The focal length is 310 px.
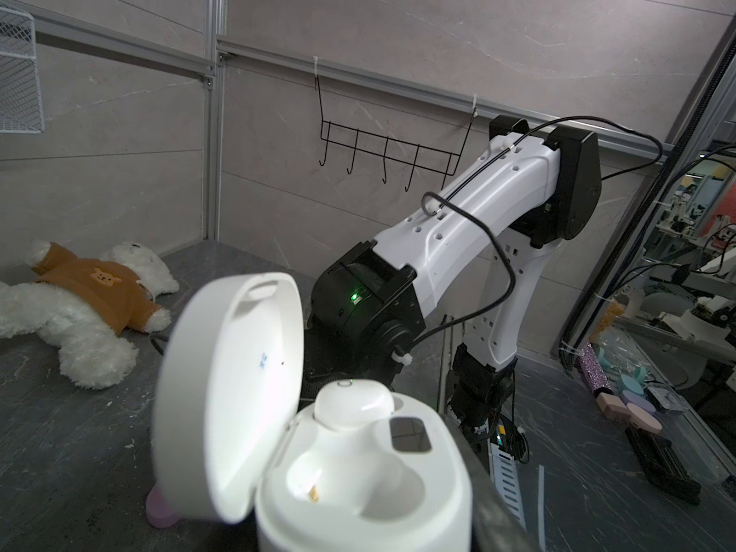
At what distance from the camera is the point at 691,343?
3.269ft

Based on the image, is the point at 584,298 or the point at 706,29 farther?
the point at 584,298

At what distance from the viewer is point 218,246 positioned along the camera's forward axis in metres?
0.867

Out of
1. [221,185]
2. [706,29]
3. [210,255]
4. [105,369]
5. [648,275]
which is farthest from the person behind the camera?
[221,185]

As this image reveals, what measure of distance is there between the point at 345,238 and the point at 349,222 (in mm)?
44

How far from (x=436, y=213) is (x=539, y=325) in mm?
665

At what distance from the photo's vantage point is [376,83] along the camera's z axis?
0.657 meters

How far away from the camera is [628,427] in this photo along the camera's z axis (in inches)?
24.48

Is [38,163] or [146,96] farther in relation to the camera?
[146,96]

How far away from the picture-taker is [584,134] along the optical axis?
10.11 inches

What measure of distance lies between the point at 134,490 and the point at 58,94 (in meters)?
0.584

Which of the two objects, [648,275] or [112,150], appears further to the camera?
[648,275]

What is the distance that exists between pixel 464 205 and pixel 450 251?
1.53 inches

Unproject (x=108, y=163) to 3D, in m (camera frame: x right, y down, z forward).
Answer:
(-0.520, -0.211, 0.610)

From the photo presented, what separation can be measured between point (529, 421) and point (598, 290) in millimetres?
325

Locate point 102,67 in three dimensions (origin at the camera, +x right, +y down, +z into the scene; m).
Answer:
(-0.483, -0.354, 0.546)

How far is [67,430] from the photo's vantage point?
0.390 m

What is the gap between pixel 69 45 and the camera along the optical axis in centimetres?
49.2

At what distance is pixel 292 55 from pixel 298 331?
775mm

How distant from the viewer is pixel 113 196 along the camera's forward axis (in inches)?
25.25

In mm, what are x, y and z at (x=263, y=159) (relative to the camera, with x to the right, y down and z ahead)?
(-283, -296, 825)

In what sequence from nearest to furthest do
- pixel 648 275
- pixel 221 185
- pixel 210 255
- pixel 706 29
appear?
pixel 706 29 → pixel 648 275 → pixel 210 255 → pixel 221 185

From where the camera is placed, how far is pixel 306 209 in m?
0.841
